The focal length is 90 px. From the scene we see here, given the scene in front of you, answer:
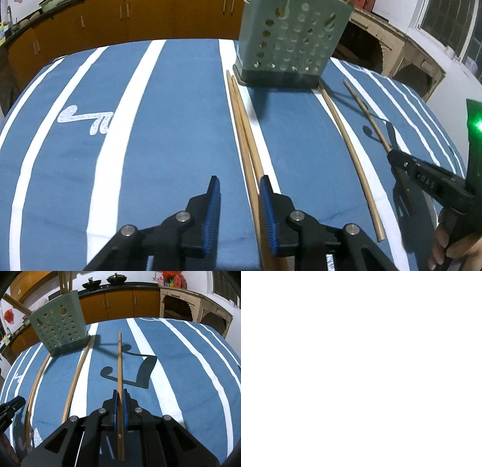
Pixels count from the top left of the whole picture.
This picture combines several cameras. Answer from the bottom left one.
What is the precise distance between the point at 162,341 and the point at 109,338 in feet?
0.43

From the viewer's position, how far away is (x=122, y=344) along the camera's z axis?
0.681 ft

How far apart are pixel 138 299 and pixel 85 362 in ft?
4.22

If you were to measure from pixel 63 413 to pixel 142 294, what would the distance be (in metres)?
1.41

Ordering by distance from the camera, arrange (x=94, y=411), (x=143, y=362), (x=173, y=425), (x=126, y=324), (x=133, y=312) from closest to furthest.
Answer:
(x=173, y=425) < (x=94, y=411) < (x=143, y=362) < (x=126, y=324) < (x=133, y=312)

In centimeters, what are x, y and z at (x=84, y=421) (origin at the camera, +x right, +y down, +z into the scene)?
(-3.2, 4.7, 6.8)

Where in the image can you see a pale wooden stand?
(188, 302)

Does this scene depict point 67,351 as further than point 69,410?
Yes

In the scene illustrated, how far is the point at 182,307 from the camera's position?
995 millimetres

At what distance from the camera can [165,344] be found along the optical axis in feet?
0.64

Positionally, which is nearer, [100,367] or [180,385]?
[180,385]

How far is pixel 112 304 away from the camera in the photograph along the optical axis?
1.05 metres

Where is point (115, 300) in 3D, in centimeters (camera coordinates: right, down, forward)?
(-6.6, -91.8, 100.0)

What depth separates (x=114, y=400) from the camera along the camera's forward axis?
0.10 metres

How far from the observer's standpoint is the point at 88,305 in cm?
100.7

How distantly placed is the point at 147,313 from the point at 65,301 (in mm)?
1359

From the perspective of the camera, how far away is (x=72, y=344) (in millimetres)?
204

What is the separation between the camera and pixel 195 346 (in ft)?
0.61
